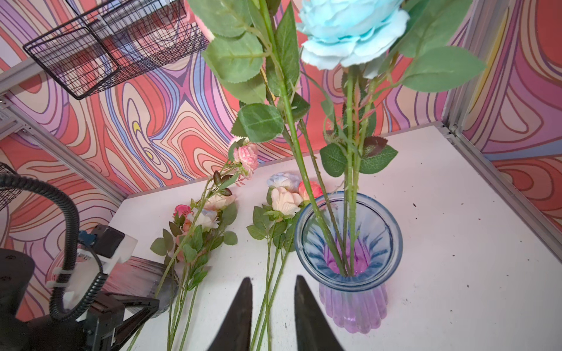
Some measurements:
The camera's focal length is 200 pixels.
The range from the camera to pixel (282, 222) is 466 mm.
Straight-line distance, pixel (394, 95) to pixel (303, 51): 503 mm.
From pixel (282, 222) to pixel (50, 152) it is 812 mm.
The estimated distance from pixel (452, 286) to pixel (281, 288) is 284 mm.
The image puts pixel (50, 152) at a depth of 660 mm.
